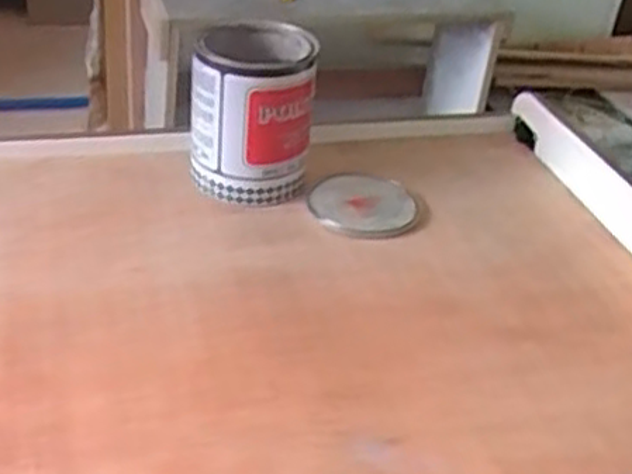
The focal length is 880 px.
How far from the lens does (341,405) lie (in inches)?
35.17

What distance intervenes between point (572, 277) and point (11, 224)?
2.310 ft

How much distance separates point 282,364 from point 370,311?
0.149 meters

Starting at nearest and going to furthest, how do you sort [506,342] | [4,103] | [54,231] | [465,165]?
1. [506,342]
2. [54,231]
3. [465,165]
4. [4,103]

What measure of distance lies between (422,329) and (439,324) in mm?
22

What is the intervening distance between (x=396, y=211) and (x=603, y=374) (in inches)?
13.53

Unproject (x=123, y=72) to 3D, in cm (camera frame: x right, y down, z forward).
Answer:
(-40.9, -34.9, 184.7)

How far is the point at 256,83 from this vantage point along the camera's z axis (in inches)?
42.56

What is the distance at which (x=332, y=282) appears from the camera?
3.494 ft

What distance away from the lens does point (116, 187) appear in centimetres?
117.2

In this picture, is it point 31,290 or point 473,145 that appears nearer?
point 31,290

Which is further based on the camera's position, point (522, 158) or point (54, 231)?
point (522, 158)

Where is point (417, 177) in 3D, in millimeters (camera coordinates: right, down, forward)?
(147, -86, 1291)

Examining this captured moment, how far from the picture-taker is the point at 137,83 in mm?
1840

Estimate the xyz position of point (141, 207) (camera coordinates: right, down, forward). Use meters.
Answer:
(-0.228, -0.039, 1.141)

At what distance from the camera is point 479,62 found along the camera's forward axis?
5.844ft

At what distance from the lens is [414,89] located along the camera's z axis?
207.3 centimetres

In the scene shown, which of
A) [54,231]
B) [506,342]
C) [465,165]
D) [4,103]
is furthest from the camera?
[4,103]

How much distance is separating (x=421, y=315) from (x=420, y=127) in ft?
1.566

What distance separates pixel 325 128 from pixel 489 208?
0.261 m

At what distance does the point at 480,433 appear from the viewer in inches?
34.63

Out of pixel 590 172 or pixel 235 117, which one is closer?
pixel 235 117

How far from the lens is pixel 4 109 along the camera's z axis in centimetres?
207.6
